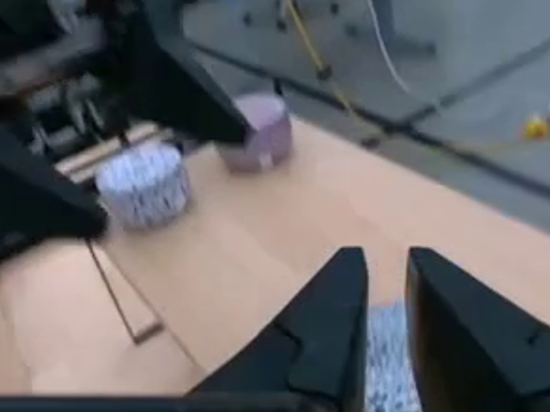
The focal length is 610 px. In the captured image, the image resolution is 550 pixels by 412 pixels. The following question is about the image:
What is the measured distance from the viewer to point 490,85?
260.6 cm

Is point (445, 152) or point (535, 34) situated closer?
point (445, 152)

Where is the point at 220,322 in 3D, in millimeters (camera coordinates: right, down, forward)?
(-30, 65, 352)

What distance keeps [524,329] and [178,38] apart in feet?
0.726

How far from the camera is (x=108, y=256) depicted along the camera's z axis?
435 millimetres

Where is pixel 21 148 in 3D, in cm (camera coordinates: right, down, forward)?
(-7.6, -1.8, 18.9)

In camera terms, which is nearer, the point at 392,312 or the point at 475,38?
the point at 392,312

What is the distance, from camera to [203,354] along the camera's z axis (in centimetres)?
33.6

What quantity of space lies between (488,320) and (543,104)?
256.6cm

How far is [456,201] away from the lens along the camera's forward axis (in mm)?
388

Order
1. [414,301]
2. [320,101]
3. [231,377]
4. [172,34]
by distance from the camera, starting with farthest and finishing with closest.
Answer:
[320,101] → [172,34] → [414,301] → [231,377]

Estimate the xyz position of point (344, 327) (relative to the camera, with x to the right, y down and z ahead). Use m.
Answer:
(0.009, 0.015, 0.075)

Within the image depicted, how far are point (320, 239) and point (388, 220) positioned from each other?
1.78 inches

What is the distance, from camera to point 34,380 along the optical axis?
56.8cm

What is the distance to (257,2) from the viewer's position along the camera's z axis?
14.657 feet

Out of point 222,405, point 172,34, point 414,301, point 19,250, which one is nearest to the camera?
point 222,405

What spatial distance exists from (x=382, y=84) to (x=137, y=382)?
8.334ft

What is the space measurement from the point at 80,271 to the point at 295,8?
3.698m

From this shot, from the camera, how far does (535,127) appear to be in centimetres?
223.1

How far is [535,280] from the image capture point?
1.041 ft

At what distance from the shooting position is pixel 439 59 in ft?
9.677

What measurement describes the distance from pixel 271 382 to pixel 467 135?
2.401 meters

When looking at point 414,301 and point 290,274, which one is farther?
point 290,274
